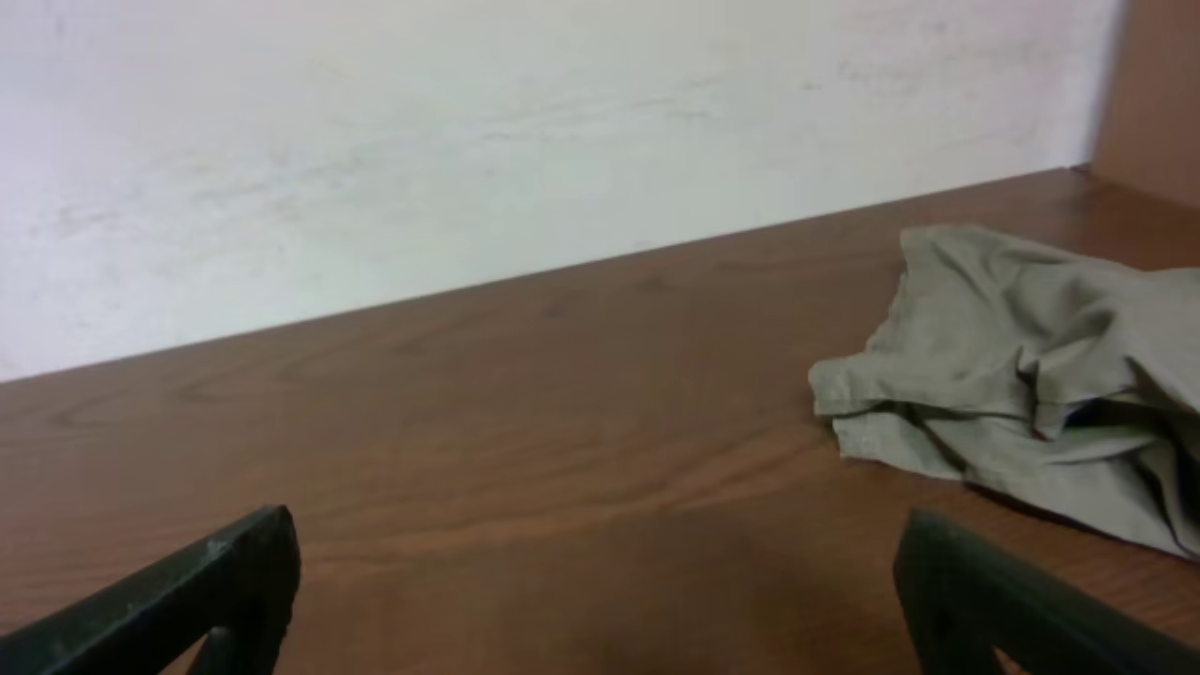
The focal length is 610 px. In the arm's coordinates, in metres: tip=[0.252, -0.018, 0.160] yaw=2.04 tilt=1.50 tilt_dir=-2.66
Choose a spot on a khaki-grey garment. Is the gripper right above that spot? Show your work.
Khaki-grey garment: at (1022, 383)
Where the gripper would land: below the picture
Gap right in the picture ≈ 0.173 m
Gap up in the picture ≈ 0.165 m
Picture right, in the arm's axes = (cos(yaw), sin(yaw)) = (cos(2.04), sin(2.04)) = (-0.452, 0.892)
Picture up, in the arm's axes = (-sin(yaw), cos(yaw)) = (-0.892, -0.452)
Move = gap right × picture right + gap up × picture up = 0.173 × (-0.452, 0.892) + 0.165 × (-0.892, -0.452) = (-0.225, 0.080) m
New position = tip + move = (0.252, -0.018) + (-0.225, 0.080) = (0.027, 0.062) m
Distance to move = √((-0.225)² + 0.080²) = 0.239 m
Lined up (within 0.02 m)? 0.239 ≥ 0.02, so no
